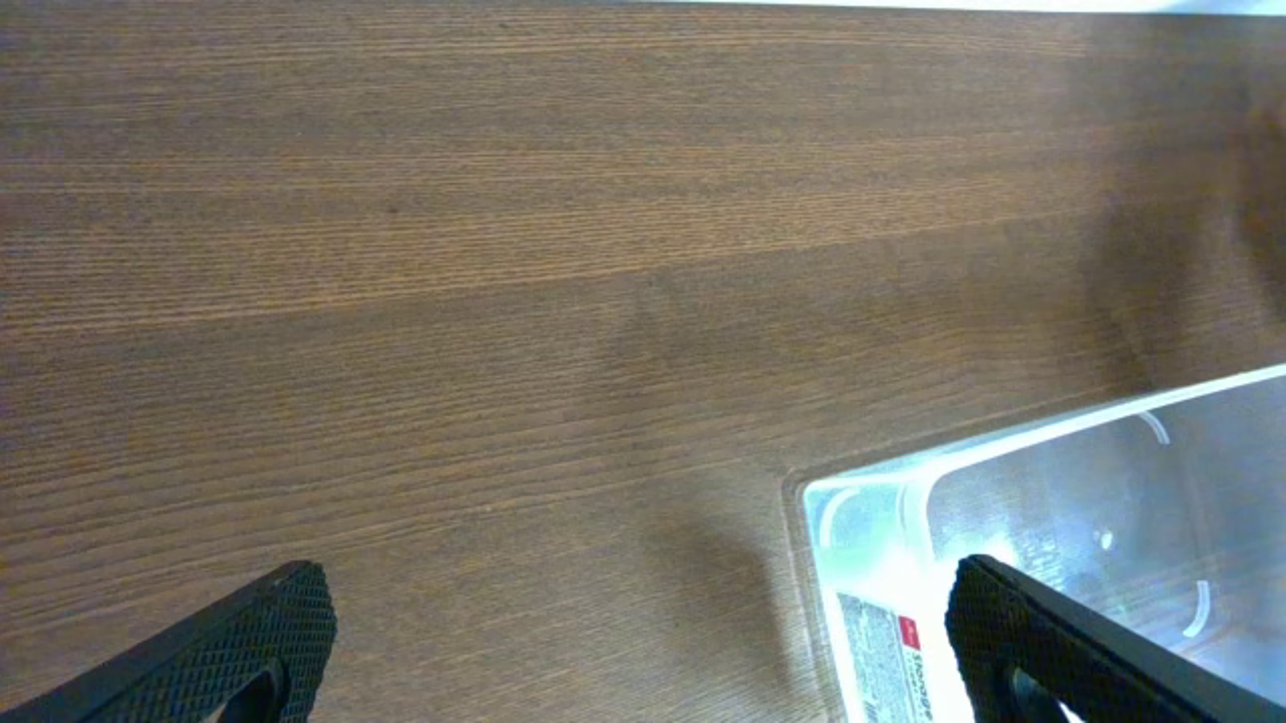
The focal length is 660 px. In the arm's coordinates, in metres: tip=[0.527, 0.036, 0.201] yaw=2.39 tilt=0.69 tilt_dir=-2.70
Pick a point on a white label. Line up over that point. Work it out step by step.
White label: at (881, 631)
Spot straight below the gripper: (503, 517)
Gap right in the picture ≈ 0.163 m
Gap up in the picture ≈ -0.049 m
Picture right, in the arm's axes = (cos(yaw), sin(yaw)) = (cos(2.39), sin(2.39)) = (-0.731, 0.683)
Picture up, in the arm's axes = (-sin(yaw), cos(yaw)) = (-0.683, -0.731)
Move = gap right · picture right + gap up · picture up = 0.163 · (-0.731, 0.683) + (-0.049) · (-0.683, -0.731) = (-0.086, 0.147) m
New position = tip + move = (0.527, 0.036) + (-0.086, 0.147) = (0.441, 0.183) m
Distance to move = √((-0.086)² + 0.147²) = 0.170 m
Lined up before moving (within 0.02 m)? 0.170 ≥ 0.02, so no
